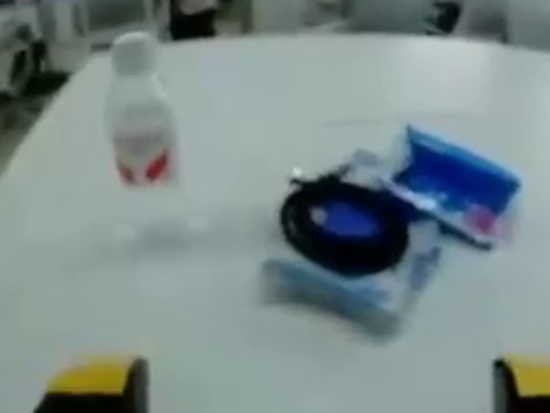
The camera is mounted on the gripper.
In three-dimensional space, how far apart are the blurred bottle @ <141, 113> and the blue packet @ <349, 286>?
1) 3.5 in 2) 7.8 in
2
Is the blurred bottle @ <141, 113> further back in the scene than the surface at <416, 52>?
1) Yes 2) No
2
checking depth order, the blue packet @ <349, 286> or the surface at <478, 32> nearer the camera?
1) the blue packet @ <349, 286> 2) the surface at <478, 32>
1
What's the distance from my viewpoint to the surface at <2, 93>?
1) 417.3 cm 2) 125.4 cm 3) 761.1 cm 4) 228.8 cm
4
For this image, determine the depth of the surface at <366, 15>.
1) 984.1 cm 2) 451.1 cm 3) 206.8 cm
3
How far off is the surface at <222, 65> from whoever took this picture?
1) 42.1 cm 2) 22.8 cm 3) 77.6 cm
3
